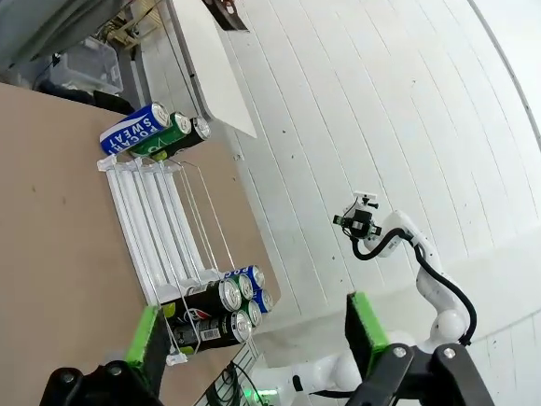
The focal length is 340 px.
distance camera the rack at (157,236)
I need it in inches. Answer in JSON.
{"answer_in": 24.6}
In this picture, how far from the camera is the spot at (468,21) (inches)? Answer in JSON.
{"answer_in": 69.7}
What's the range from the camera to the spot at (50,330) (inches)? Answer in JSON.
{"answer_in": 13.5}
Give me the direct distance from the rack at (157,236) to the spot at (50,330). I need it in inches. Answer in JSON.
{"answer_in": 11.9}
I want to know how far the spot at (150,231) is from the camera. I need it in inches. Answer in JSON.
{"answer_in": 24.2}
